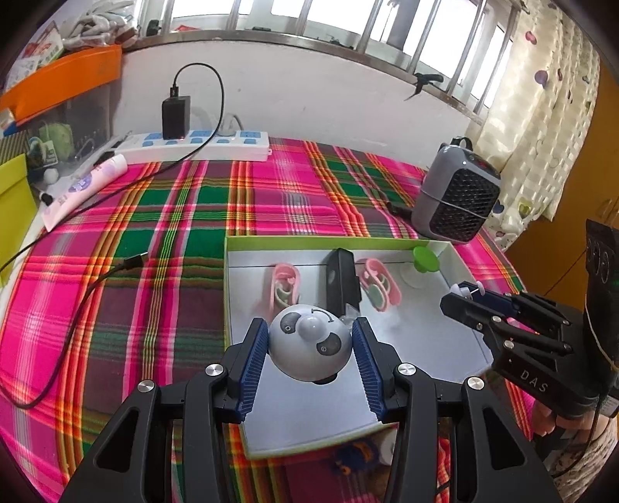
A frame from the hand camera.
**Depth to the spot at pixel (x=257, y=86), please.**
It's roughly 37.7 cm from the lens.

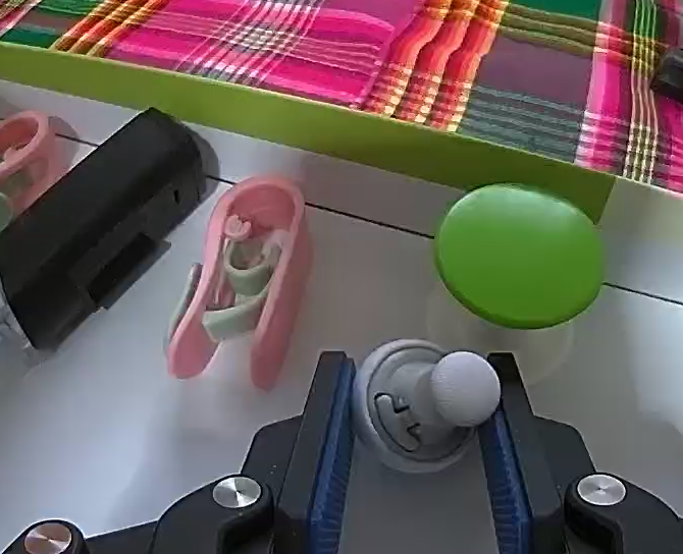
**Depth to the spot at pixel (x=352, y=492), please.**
It's roughly 12.0 cm from the lens.

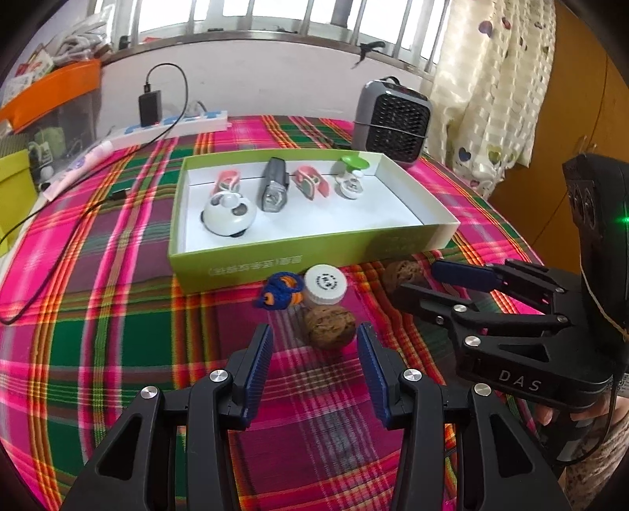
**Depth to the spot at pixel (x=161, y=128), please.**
It's roughly 30.8 cm from the lens.

